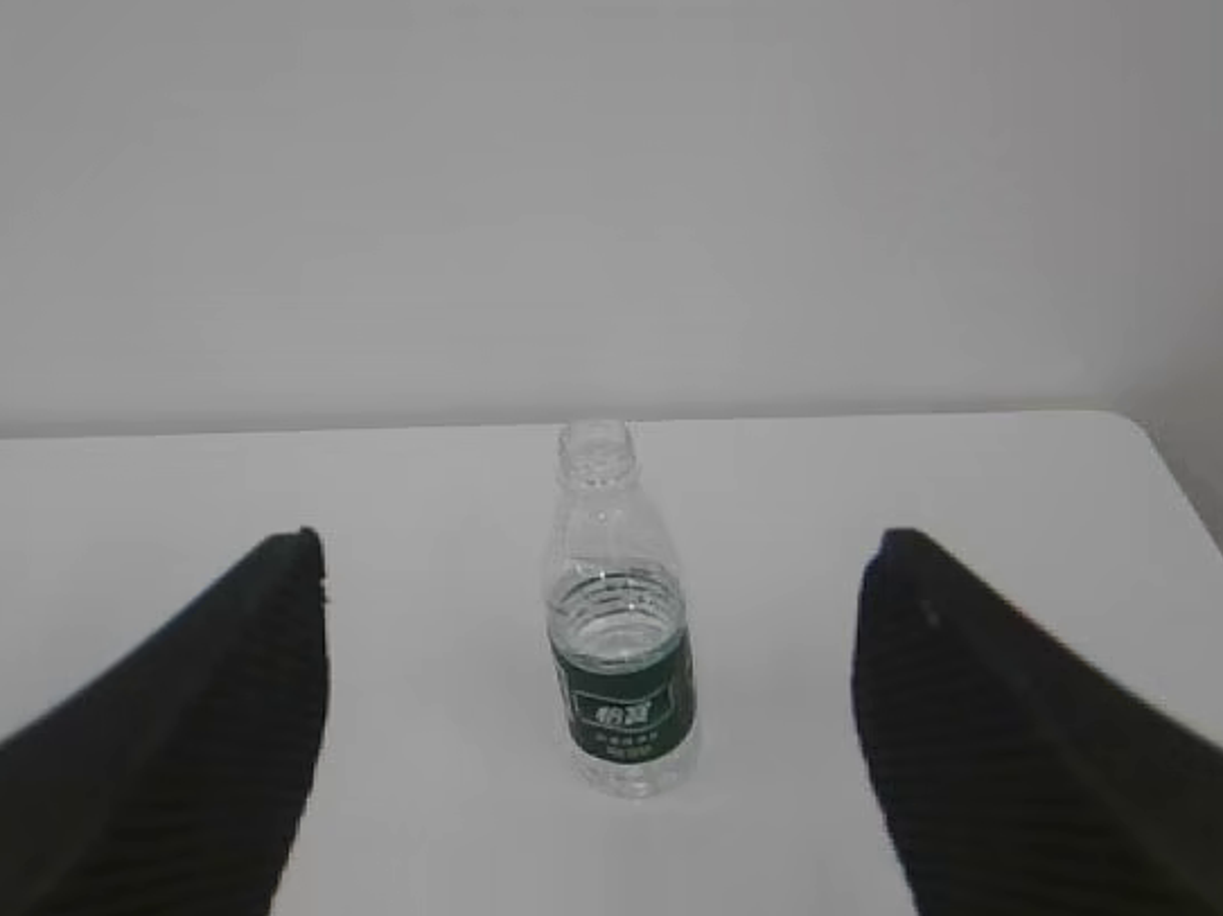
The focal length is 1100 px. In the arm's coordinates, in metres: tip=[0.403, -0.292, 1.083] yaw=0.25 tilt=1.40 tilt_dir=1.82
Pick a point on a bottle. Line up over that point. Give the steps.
Bottle: at (612, 565)
Going straight down, the gripper lands: below the image
Offset right in the image ≈ 0.013 m
Offset up in the image ≈ 0.223 m
Image right, in the arm's axes = (cos(yaw), sin(yaw)) = (cos(0.25), sin(0.25)) = (0.969, 0.247)
Image up, in the arm's axes = (-sin(yaw), cos(yaw)) = (-0.247, 0.969)
Move = offset right * image right + offset up * image up = 0.013 * (0.969, 0.247) + 0.223 * (-0.247, 0.969) = (-0.042, 0.219) m
New position = tip + move = (0.403, -0.292) + (-0.042, 0.219) = (0.361, -0.073) m
Distance to move = sqrt((-0.042)^2 + 0.219^2) = 0.223 m
Lined up already (within 0.02 m)? 0.223 >= 0.02, so no
